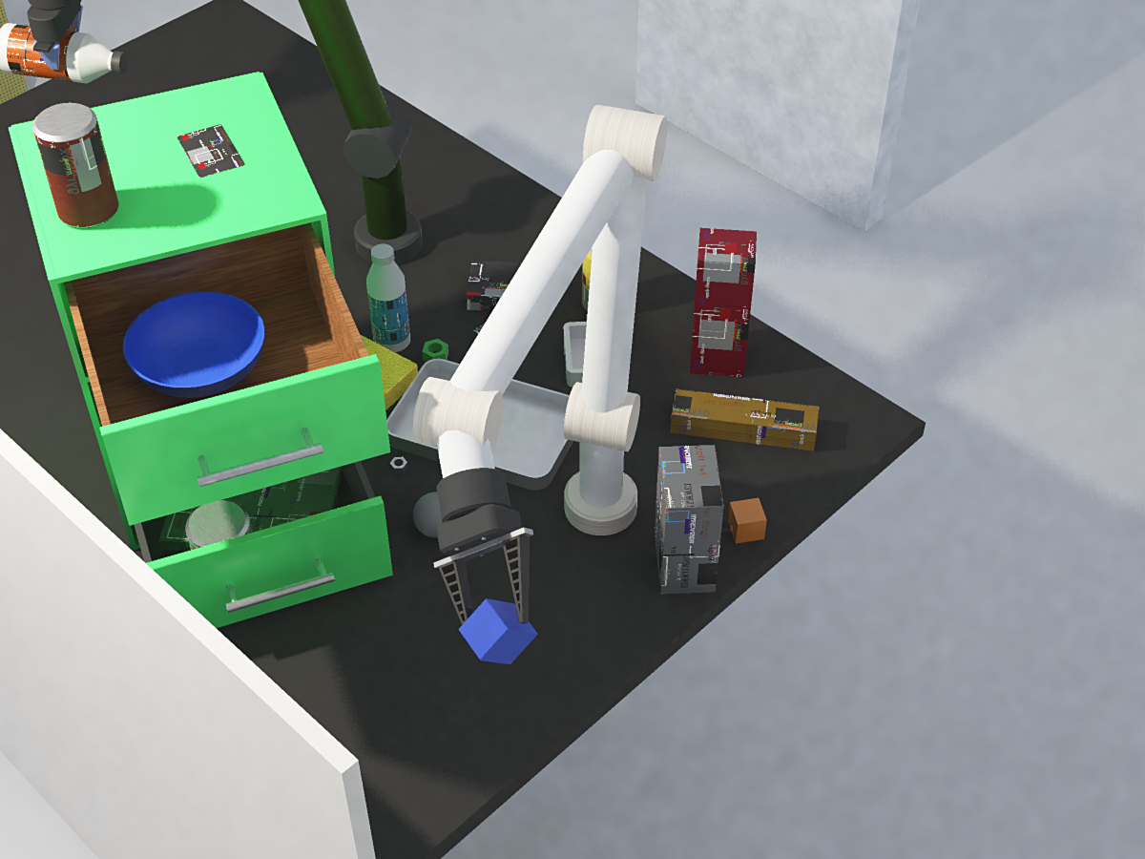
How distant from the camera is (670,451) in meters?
1.95

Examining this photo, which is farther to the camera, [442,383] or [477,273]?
[477,273]

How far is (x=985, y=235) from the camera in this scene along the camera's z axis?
387.4cm

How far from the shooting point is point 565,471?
214.7cm

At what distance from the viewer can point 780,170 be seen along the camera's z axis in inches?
156.31

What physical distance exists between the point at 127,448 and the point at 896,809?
5.538 ft

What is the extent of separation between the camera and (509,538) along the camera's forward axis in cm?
164.8

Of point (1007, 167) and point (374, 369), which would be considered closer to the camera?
point (374, 369)

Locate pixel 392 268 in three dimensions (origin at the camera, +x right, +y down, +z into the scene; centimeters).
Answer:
(-24.0, -21.4, 221.0)

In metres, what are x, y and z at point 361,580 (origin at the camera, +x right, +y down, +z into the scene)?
(-0.255, 0.183, 2.003)

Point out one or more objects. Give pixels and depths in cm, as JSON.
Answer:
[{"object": "box", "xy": [688, 518], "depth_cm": 190.8}]

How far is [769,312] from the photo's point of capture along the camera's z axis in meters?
3.69

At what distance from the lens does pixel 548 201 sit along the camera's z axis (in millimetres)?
2526

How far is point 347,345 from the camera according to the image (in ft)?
5.83

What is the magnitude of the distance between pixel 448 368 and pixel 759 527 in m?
0.49

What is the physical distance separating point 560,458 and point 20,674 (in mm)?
876

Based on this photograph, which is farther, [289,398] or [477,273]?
[477,273]

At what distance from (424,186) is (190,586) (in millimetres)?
883
